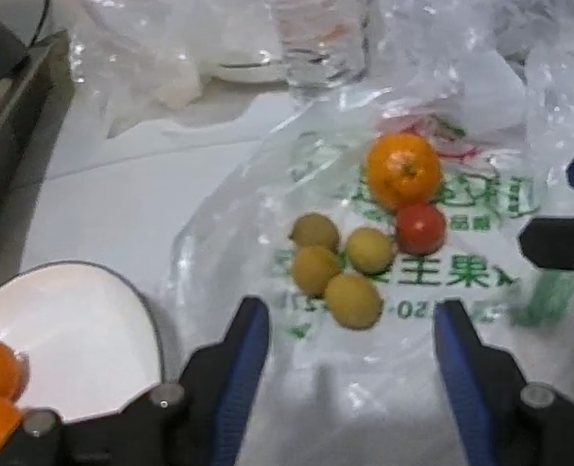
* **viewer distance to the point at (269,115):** 374 millimetres
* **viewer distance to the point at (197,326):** 191 millimetres
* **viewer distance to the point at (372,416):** 179 millimetres
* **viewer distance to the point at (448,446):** 161 millimetres
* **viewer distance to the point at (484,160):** 254 millimetres
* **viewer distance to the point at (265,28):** 360 millimetres
